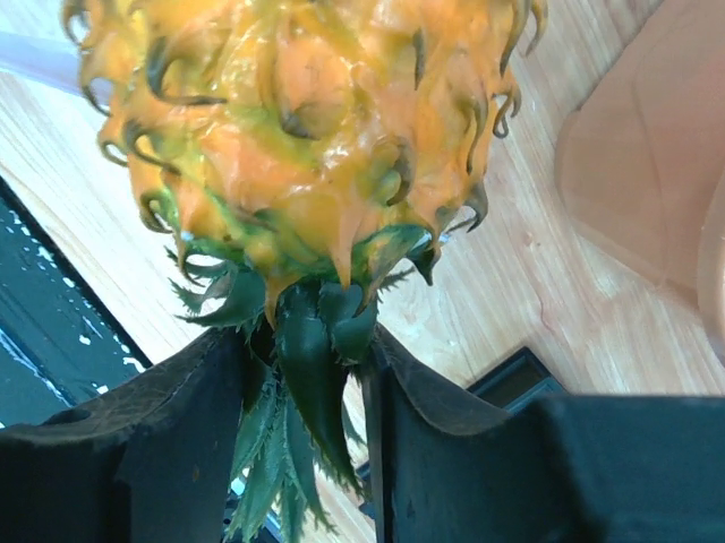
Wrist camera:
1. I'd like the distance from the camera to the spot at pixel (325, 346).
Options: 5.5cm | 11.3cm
11.3cm
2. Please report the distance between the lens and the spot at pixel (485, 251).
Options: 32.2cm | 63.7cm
32.2cm
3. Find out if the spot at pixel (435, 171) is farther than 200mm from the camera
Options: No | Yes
No
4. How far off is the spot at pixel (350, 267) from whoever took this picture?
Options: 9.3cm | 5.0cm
9.3cm
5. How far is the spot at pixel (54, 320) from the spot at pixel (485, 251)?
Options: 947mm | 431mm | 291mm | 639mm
291mm
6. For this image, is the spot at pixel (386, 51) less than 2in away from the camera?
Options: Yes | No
No
